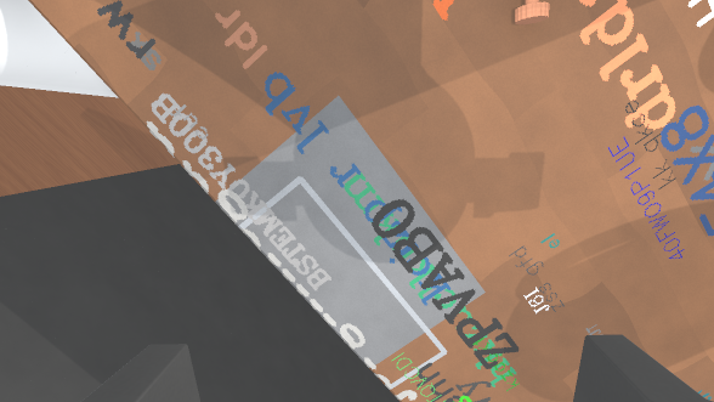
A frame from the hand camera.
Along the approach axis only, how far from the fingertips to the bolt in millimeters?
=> 119 millimetres more.
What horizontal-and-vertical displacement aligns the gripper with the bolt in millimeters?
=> Adjust 64 millimetres to the right and 106 millimetres up.
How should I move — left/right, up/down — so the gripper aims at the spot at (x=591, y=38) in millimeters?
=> Needs 98 millimetres to the right and 94 millimetres up to point at the spot at (x=591, y=38).
